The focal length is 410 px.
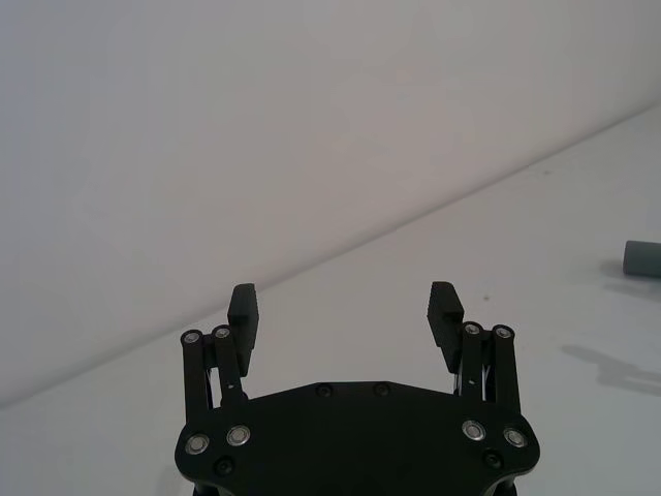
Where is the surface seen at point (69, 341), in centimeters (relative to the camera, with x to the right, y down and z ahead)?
(-21.9, 7.7, 33.9)

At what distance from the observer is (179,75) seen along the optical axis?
0.989 ft

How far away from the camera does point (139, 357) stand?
0.336 m

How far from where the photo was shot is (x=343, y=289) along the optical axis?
1.239ft

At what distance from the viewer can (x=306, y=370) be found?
0.301 meters

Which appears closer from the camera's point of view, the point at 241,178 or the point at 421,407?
the point at 421,407

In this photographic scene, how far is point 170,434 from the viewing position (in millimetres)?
271

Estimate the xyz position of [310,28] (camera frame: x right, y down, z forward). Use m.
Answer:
(-0.016, -0.189, 0.345)

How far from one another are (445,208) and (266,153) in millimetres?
241

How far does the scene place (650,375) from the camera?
26.8 cm

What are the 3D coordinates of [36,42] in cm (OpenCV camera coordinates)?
(-18.4, -13.0, 25.4)

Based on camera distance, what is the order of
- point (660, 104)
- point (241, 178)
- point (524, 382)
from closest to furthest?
point (524, 382), point (241, 178), point (660, 104)

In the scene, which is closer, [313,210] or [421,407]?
[421,407]

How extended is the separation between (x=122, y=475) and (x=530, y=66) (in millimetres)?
606

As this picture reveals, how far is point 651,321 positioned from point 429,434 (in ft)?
1.003

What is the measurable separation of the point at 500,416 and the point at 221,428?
0.234 feet

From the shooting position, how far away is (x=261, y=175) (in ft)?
1.226

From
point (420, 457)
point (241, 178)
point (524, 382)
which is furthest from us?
point (241, 178)

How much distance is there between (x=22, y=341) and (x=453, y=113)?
19.32 inches

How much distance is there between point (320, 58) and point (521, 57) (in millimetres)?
297

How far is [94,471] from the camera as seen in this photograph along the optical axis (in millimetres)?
252

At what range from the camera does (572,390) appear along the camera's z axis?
0.264 meters

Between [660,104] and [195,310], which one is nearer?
[195,310]
